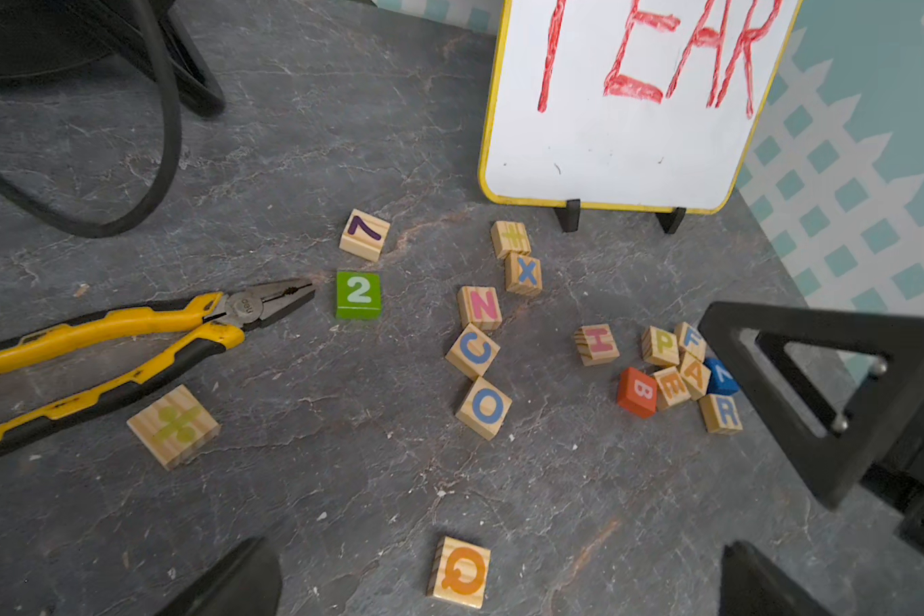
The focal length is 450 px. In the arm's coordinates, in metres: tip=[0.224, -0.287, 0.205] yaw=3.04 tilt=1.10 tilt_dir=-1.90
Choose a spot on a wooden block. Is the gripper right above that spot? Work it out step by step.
Wooden block: at (174, 425)
Going straight down, the gripper lands at: (350, 605)
Offset right in the image: about -0.105 m
Offset up in the image: about 0.074 m
Image right, in the arm's axes = (cos(yaw), sin(yaw)) = (cos(3.04), sin(3.04)) = (-0.995, 0.101)
Image up, in the arm's axes = (-sin(yaw), cos(yaw)) = (-0.101, -0.995)
Move = offset right * image right + offset up * image up = -0.105 * (-0.995, 0.101) + 0.074 * (-0.101, -0.995) = (0.097, -0.084) m
New position = tip + move = (0.224, -0.287) + (0.097, -0.084) = (0.321, -0.371) m
Distance to move = sqrt(0.097^2 + (-0.084)^2) = 0.128 m
Lined up (within 0.02 m)? 0.128 >= 0.02, so no
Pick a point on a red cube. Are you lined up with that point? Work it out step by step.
Red cube: at (639, 391)
Going straight down, the gripper lands at: (350, 605)
Offset right in the image: about 0.208 m
Offset up in the image: about 0.145 m
Image right, in the arm's axes = (cos(yaw), sin(yaw)) = (cos(3.04), sin(3.04)) = (-0.995, 0.101)
Image up, in the arm's axes = (-sin(yaw), cos(yaw)) = (-0.101, -0.995)
Move = offset right * image right + offset up * image up = 0.208 * (-0.995, 0.101) + 0.145 * (-0.101, -0.995) = (-0.222, -0.123) m
New position = tip + move = (0.224, -0.287) + (-0.222, -0.123) = (0.002, -0.410) m
Distance to move = sqrt((-0.222)^2 + (-0.123)^2) = 0.254 m
Lined up (within 0.02 m)? 0.254 >= 0.02, so no
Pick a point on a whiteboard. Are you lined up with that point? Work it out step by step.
Whiteboard: at (607, 128)
Going straight down, the gripper lands at: (350, 605)
Offset right in the image: about 0.158 m
Offset up in the image: about 0.350 m
Image right, in the arm's axes = (cos(yaw), sin(yaw)) = (cos(3.04), sin(3.04)) = (-0.995, 0.101)
Image up, in the arm's axes = (-sin(yaw), cos(yaw)) = (-0.101, -0.995)
Move = offset right * image right + offset up * image up = 0.158 * (-0.995, 0.101) + 0.350 * (-0.101, -0.995) = (-0.193, -0.332) m
New position = tip + move = (0.224, -0.287) + (-0.193, -0.332) = (0.031, -0.619) m
Distance to move = sqrt((-0.193)^2 + (-0.332)^2) = 0.384 m
Lined up (within 0.02 m)? 0.384 >= 0.02, so no
